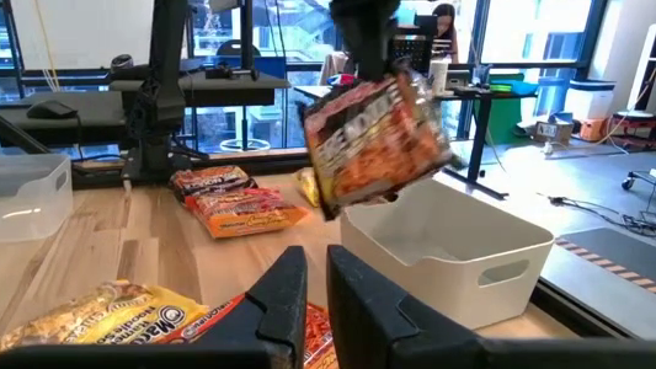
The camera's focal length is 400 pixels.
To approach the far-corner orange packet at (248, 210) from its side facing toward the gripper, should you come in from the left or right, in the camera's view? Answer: Right.
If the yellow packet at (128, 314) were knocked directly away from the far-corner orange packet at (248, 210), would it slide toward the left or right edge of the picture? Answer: Left.
